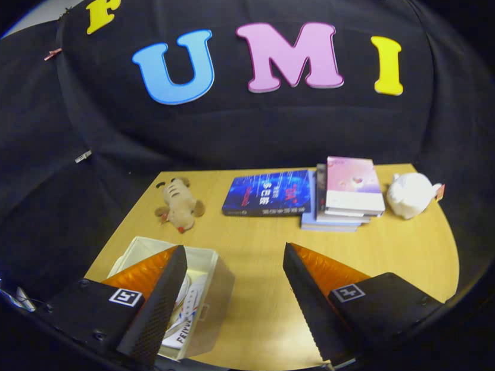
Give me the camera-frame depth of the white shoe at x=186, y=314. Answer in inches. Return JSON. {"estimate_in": 12.6}
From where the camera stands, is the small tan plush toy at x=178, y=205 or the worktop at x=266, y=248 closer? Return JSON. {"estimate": "worktop"}
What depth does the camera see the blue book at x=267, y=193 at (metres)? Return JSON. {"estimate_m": 0.580}
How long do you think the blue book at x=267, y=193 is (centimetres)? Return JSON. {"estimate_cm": 26.3}
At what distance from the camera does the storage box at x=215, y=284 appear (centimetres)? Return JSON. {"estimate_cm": 28.4}
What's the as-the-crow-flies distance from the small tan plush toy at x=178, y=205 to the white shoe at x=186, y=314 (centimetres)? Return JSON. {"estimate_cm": 38.2}
